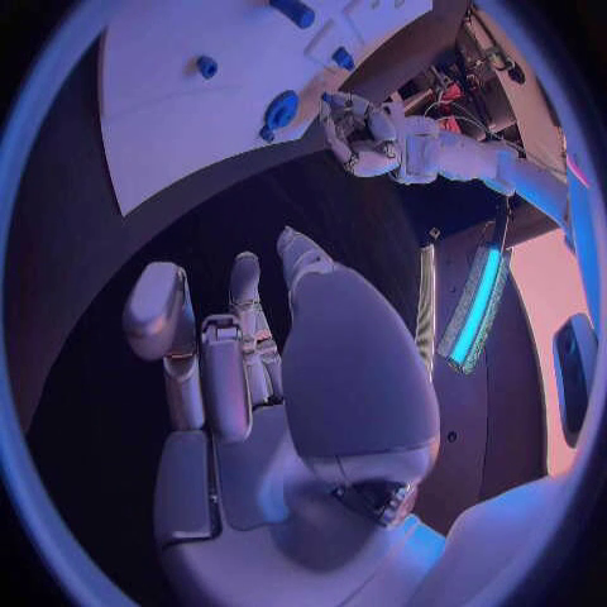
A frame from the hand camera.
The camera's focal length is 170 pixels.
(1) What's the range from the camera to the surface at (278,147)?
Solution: 37.4 cm.
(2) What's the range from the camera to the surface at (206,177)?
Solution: 24.0 cm.
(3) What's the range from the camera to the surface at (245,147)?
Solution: 23.3 cm.
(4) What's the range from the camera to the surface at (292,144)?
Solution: 40.9 cm.
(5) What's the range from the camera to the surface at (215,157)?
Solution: 19.8 cm.
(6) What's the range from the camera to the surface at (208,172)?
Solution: 23.7 cm.
